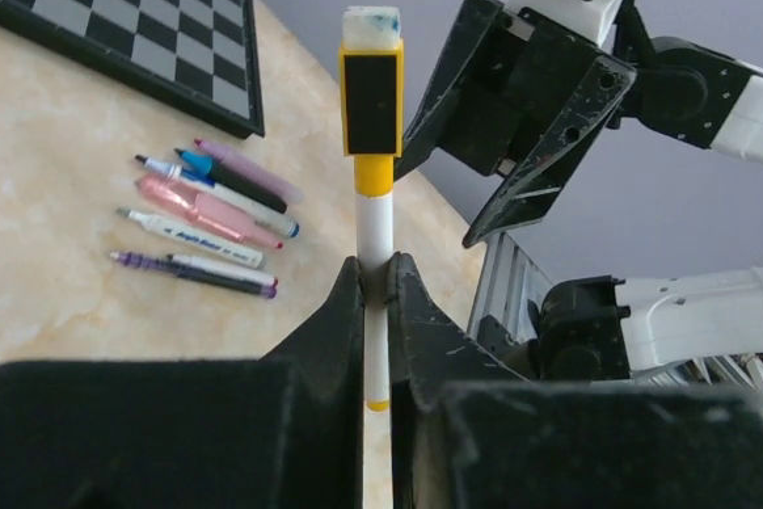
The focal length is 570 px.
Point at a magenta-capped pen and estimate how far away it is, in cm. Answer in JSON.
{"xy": [219, 151], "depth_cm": 45.2}
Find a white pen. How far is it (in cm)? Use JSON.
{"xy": [154, 223], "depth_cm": 37.2}
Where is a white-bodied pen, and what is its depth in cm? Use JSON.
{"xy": [199, 263], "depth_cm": 38.1}
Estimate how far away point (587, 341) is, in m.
0.46
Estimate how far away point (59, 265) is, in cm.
31.7
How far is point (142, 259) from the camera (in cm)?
35.1
